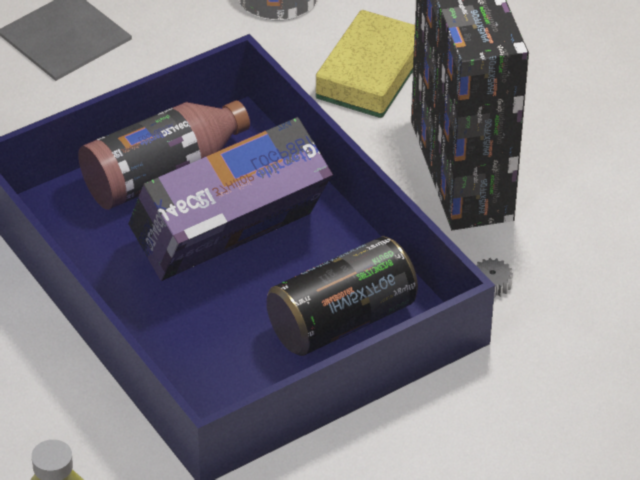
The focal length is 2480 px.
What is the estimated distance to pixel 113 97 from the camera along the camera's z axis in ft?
7.59

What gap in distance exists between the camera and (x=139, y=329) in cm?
219.8

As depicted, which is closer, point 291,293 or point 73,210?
point 291,293

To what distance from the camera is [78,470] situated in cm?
208.7

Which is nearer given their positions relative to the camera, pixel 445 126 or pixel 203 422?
pixel 203 422

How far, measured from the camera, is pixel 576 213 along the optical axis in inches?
90.94

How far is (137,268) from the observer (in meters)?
2.25

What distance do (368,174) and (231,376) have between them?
0.24 m

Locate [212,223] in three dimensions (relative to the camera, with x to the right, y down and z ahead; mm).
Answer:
(-95, -15, 2179)

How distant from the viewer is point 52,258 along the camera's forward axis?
2176 mm

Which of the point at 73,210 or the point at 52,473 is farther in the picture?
the point at 73,210

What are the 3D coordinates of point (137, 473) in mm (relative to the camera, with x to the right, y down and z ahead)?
(-154, 197, 2085)

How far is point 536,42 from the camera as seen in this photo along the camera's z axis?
248.3cm

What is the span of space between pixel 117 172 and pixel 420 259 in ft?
0.95

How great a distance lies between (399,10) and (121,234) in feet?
1.38

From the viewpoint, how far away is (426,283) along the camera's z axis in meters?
2.24

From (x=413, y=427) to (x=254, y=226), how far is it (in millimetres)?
252

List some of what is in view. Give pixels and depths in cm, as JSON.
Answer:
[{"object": "can", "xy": [342, 295], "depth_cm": 214.7}, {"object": "bottle", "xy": [156, 149], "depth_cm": 228.1}]
